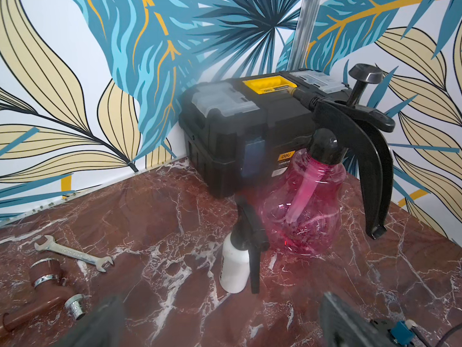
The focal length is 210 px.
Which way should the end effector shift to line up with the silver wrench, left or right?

Left.

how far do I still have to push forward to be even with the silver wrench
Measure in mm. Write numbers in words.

Two hundred twenty-nine millimetres.

